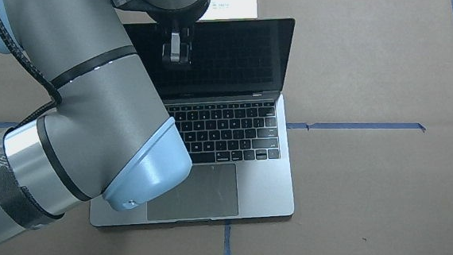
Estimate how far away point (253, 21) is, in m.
0.926
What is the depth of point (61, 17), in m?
0.392
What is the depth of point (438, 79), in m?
0.933
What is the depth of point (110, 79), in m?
0.403
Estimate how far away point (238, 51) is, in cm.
93.0
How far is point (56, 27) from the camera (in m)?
0.392
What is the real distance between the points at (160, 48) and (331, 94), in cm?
29.5
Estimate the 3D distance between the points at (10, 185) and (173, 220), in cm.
43.3
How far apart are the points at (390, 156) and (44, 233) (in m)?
0.546
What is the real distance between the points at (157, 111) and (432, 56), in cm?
67.3
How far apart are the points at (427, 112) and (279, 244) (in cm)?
33.4
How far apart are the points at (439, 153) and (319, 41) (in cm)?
27.7
